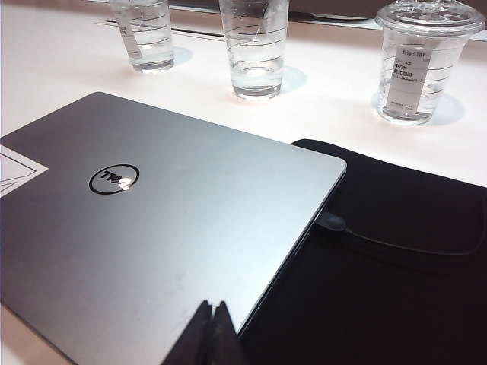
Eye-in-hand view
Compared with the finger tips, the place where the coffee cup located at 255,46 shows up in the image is higher.
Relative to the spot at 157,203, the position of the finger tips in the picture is lower.
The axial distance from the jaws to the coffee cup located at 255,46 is 14 inches.
